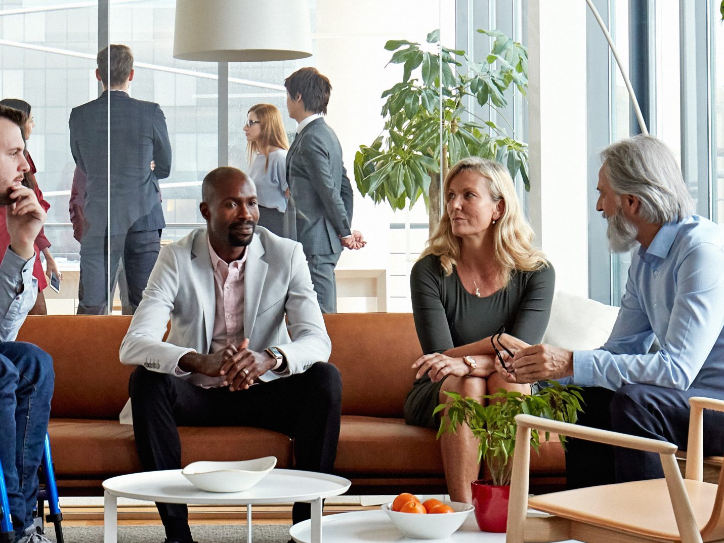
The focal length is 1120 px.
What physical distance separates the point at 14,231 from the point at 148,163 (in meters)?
1.72

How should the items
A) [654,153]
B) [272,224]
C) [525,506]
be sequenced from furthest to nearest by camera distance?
[272,224]
[654,153]
[525,506]

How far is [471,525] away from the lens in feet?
8.53

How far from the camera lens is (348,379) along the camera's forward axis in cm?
373

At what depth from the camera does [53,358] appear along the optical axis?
3680 millimetres

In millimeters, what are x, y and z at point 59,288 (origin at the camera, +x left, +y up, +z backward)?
(1246, -68, -4563)

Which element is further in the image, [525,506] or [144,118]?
[144,118]

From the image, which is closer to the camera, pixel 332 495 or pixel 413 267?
pixel 332 495

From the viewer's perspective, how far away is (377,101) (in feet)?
15.6

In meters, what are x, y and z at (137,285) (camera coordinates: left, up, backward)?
(0.93, -0.06, -4.63)

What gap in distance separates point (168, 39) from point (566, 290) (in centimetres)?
213

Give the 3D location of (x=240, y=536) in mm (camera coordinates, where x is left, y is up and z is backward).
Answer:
(408, -886, -3704)

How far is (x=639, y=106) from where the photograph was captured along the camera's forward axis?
533cm

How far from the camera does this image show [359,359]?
376cm

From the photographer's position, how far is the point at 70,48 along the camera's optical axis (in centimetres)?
472

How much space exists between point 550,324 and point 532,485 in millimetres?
665

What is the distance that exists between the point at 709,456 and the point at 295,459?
1.12 metres

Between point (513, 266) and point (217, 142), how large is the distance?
161 cm

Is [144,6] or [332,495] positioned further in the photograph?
[144,6]

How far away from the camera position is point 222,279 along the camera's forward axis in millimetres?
3507

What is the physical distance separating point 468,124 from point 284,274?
66.4 inches

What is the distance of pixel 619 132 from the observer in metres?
5.88

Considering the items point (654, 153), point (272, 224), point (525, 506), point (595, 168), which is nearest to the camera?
point (525, 506)
